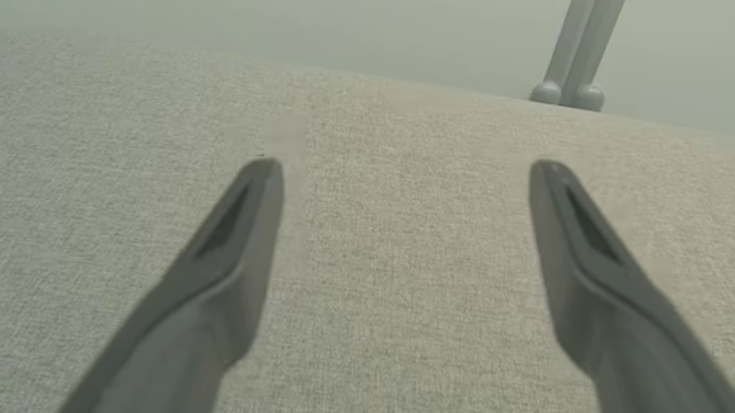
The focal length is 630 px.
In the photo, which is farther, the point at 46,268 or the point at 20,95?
the point at 20,95

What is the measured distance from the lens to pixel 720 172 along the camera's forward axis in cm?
40.7

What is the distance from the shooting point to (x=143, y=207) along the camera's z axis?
0.970ft

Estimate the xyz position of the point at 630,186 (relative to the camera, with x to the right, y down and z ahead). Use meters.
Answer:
(0.162, -0.012, 0.374)

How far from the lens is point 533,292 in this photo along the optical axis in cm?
29.3

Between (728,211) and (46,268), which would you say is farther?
(728,211)

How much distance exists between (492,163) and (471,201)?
0.150ft

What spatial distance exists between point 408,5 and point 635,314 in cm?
64.1

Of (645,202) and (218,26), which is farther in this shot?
(218,26)

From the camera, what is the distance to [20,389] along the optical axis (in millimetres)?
221

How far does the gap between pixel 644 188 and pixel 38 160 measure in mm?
340

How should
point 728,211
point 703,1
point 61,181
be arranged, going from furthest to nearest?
point 703,1, point 728,211, point 61,181

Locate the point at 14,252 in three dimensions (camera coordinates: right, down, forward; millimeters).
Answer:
(-148, 19, 265)

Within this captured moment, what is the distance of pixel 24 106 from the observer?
0.35 metres

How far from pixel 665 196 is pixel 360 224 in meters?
0.20

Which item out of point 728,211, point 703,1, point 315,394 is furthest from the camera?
point 703,1

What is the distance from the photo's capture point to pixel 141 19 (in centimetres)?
68.0

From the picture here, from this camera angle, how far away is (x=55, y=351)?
0.23m

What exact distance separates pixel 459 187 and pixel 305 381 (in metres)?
0.15

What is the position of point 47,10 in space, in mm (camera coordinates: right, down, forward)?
(-353, -217, 672)

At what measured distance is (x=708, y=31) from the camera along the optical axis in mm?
707

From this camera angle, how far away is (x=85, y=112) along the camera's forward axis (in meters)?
0.35

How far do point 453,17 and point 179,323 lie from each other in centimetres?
65.9
